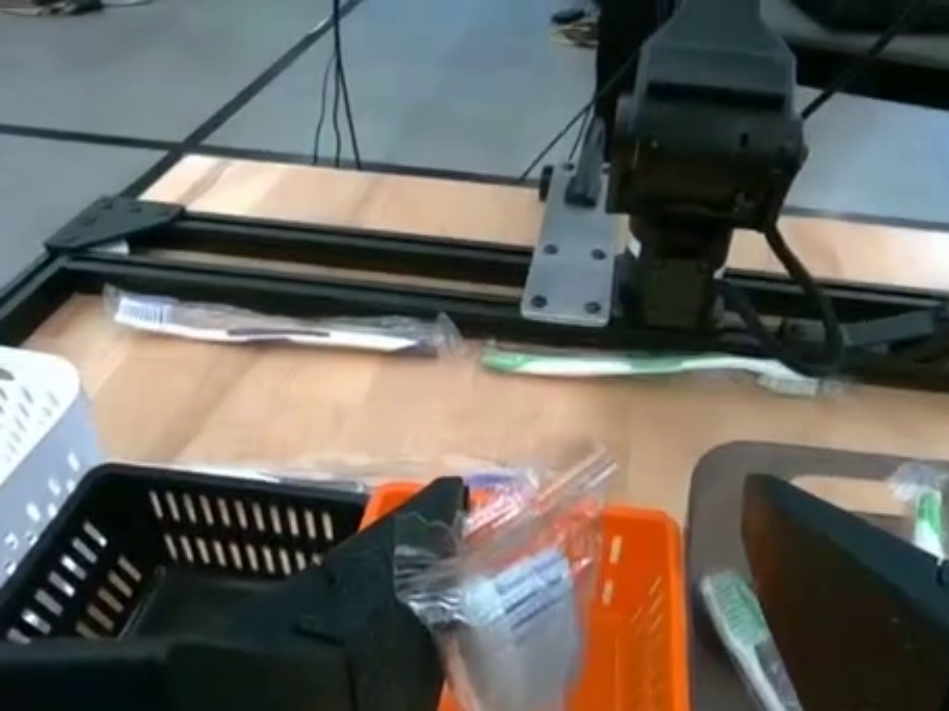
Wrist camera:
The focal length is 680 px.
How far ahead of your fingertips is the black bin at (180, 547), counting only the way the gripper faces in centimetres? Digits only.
13.5

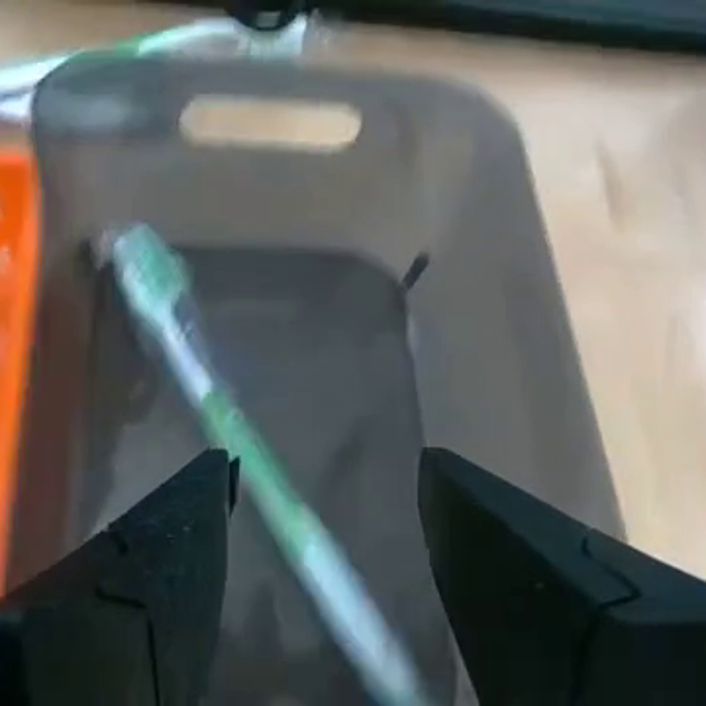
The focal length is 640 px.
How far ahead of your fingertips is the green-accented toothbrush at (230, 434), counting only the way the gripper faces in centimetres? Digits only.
9.1

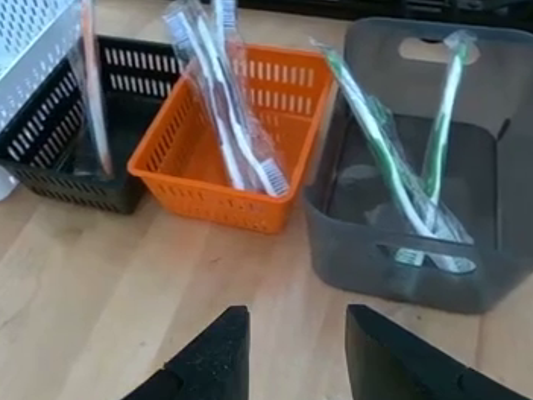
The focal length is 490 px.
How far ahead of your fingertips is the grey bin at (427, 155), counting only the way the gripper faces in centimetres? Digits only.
23.1

